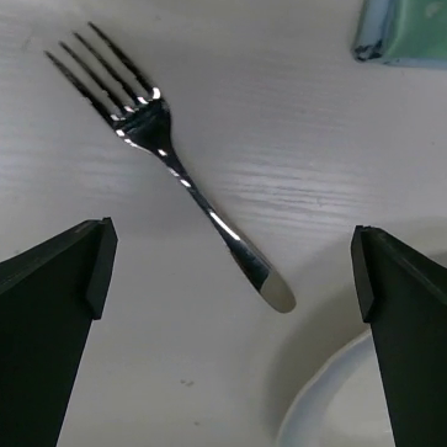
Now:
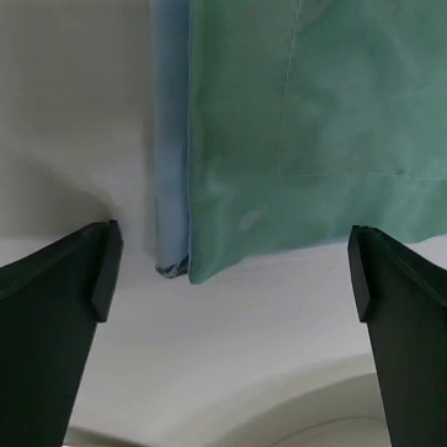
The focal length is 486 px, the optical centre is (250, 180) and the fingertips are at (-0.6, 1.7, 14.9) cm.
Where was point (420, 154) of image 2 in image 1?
out of view
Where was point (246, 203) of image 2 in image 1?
out of view
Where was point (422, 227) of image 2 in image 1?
out of view
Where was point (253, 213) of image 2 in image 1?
[434, 5]
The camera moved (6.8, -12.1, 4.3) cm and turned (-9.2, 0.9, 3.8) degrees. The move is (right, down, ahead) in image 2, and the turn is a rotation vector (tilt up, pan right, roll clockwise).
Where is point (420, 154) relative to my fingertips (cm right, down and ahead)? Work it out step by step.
In image 1: out of view, so can't triangulate
Depth ~ 15.5 cm
Right of the camera = (x - centre x) * depth / focal length = (420 - 250) * 15.5 / 486 = 5.4 cm
Down from the camera = (y - centre y) * depth / focal length = (154 - 180) * 15.5 / 486 = -0.8 cm
Offset = (right, down, depth) - fingertips = (5.4, -0.8, 15.5) - (-0.6, 1.7, 14.9) = (6.0, -2.5, 0.6) cm
Would the fingertips close on that exact spot? no
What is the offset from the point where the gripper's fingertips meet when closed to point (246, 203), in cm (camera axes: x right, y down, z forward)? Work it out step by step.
In image 1: out of view, so can't triangulate
Depth ~ 14.6 cm
Right of the camera = (x - centre x) * depth / focal length = (246 - 250) * 14.6 / 486 = -0.1 cm
Down from the camera = (y - centre y) * depth / focal length = (203 - 180) * 14.6 / 486 = 0.7 cm
Offset = (right, down, depth) - fingertips = (-0.1, 0.7, 14.6) - (-0.6, 1.7, 14.9) = (0.5, -1.0, -0.3) cm
Would the fingertips close on that exact spot? maybe
